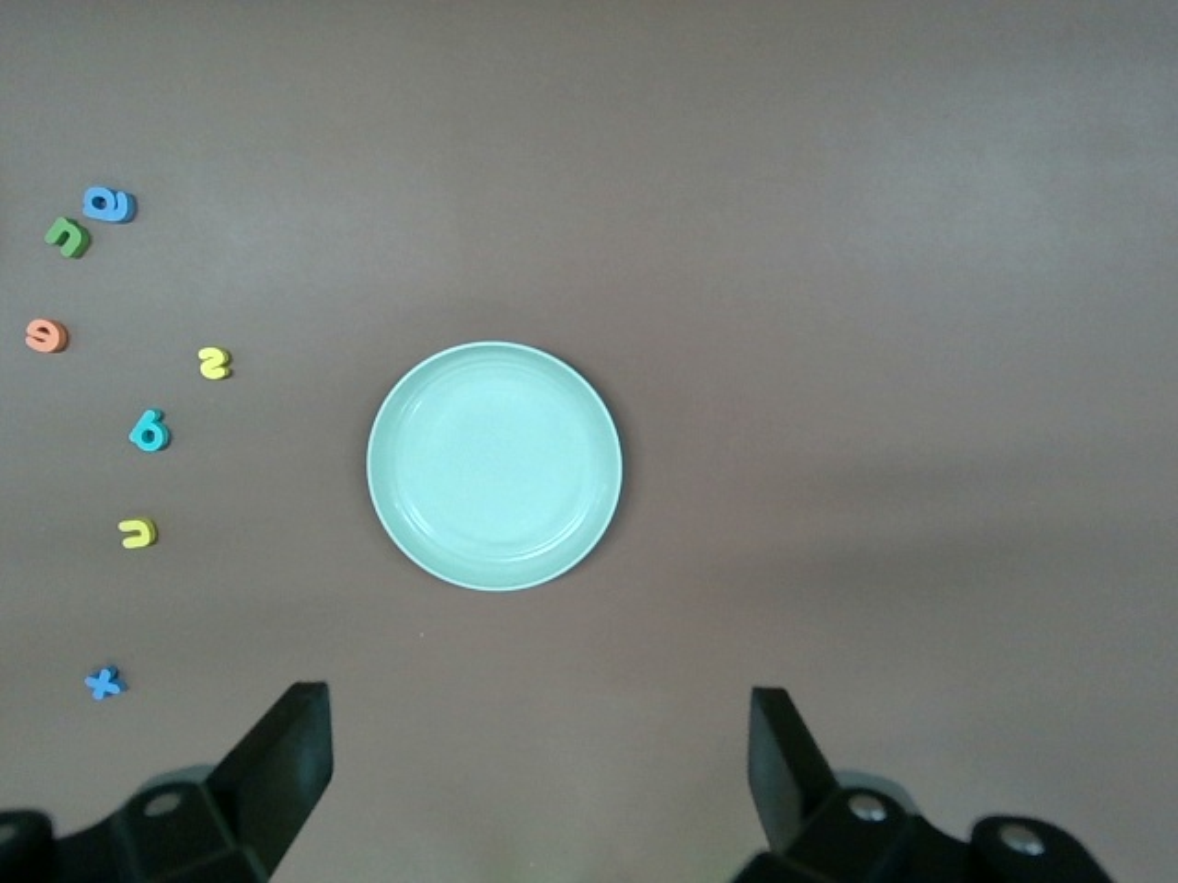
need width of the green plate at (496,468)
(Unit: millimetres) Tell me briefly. Roughly 200mm.
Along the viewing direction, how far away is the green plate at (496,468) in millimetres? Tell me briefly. 573mm from the camera.
